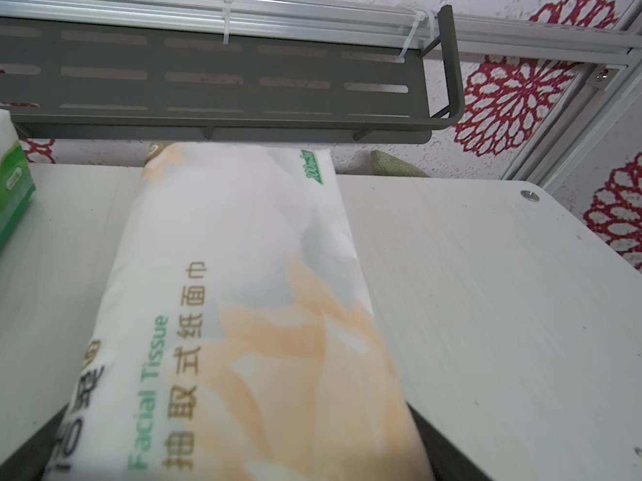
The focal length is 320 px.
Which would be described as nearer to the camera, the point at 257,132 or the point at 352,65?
the point at 257,132

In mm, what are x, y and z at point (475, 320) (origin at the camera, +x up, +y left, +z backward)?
(-35, -69, -175)

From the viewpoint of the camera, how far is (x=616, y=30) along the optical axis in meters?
0.42

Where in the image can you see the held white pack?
[245, 302]

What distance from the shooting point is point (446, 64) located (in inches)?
13.82

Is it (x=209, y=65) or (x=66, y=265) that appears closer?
(x=66, y=265)

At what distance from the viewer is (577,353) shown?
0.18 m

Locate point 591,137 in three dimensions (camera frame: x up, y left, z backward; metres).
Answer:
(0.135, -0.360, -0.544)

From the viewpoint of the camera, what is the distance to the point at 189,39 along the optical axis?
0.27 m

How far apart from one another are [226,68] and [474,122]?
34.5cm

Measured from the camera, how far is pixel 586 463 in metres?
0.14

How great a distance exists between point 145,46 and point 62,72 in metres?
0.07

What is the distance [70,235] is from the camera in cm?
13.5

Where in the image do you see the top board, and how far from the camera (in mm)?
(507,317), 183 mm

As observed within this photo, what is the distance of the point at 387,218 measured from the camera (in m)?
0.21

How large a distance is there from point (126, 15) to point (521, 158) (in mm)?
537

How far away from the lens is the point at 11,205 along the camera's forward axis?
0.12 meters

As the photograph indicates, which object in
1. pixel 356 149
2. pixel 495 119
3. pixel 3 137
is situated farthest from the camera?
pixel 495 119

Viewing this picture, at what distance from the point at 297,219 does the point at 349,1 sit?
0.31m
